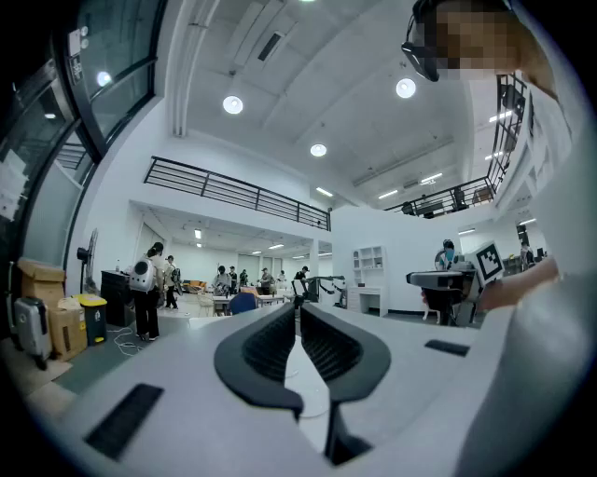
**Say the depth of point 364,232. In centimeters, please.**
433.0 cm

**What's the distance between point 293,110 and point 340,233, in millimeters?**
4596 mm

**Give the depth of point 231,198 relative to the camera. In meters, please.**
3.626 m

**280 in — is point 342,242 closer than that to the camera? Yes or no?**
yes

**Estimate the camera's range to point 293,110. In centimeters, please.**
368.8 cm

